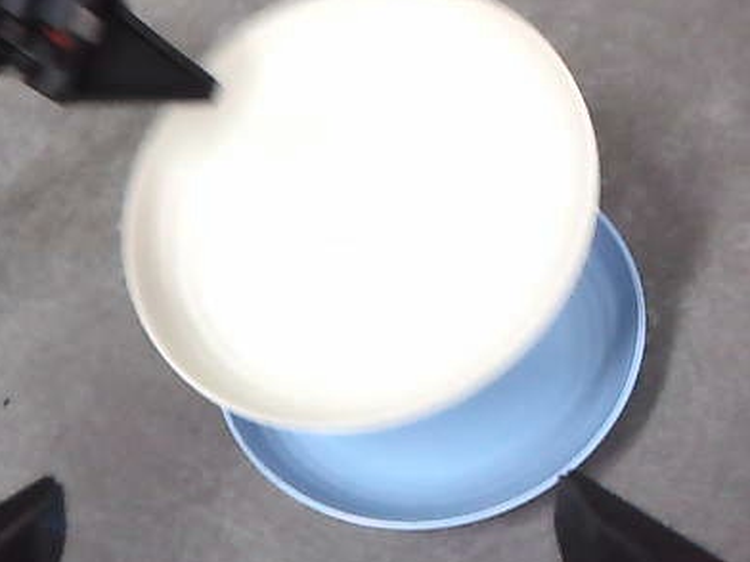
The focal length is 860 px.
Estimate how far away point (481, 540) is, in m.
0.365
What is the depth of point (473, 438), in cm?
38.3
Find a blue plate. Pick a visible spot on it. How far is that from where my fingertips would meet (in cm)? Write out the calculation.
Where the fingertips would meet: at (316, 502), depth ~ 12.3 cm
Blue plate: at (525, 434), depth ~ 37.6 cm
Forward = object depth - fingertip depth = 37.6 - 12.3 = 25.3 cm
Right of the fingertips ~ 9.3 cm
Down from the fingertips ~ 3.1 cm
Total distance = sqrt(forward**2 + right**2 + down**2) = sqrt(25.3**2 + 9.3**2 + 3.1**2) = 27.1 cm
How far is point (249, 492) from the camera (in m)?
0.405
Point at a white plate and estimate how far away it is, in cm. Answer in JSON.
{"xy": [362, 205], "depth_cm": 36.8}
